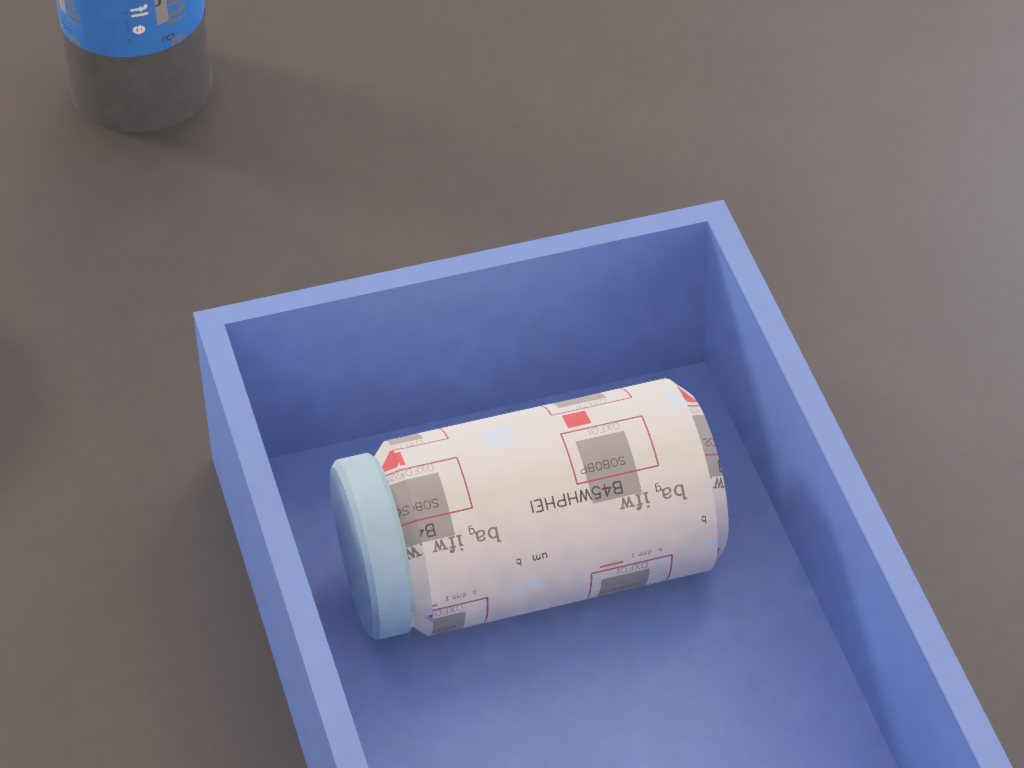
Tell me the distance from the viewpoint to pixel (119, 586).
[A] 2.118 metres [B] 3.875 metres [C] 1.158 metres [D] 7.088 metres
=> C
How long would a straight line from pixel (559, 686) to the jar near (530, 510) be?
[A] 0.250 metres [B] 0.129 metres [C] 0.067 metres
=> C
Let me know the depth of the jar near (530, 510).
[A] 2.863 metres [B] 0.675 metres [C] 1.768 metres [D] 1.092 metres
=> D
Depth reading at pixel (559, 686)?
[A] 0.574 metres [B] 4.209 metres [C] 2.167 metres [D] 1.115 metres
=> D
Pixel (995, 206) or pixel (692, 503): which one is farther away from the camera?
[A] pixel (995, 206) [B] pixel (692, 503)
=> A
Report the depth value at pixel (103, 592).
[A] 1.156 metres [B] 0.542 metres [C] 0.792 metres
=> A
